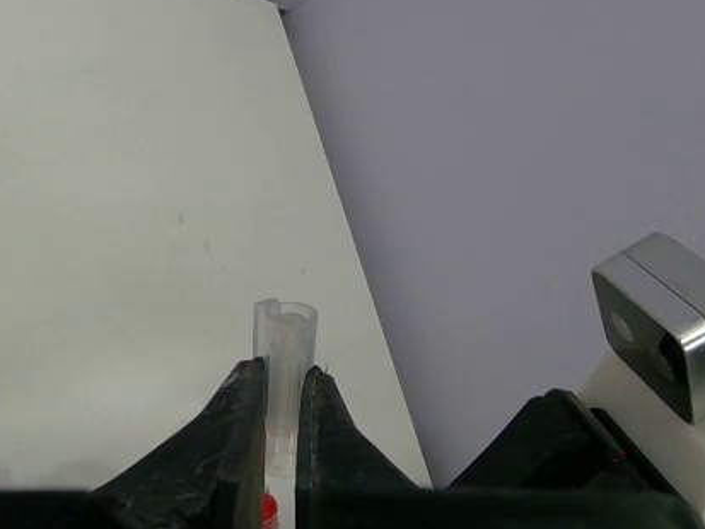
Prompt: What distance is there between the spot at pixel x=489, y=427 and the spot at pixel x=243, y=123 in metres? Answer in JSON.
Response: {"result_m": 0.48}

Prompt: For this image, determine the depth of the spot at pixel x=601, y=226. Measure in metres. Answer in JSON.
Response: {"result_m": 0.76}

Prompt: Compare the depth of the spot at pixel x=489, y=427 and the spot at pixel x=31, y=418; which is closer to the camera? Answer in JSON.
Response: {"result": "spot at pixel x=31, y=418"}

Prompt: Which sits closer to the camera, the spot at pixel x=243, y=123 or the spot at pixel x=23, y=70, in this frame? Answer in JSON.
Response: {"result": "spot at pixel x=23, y=70"}

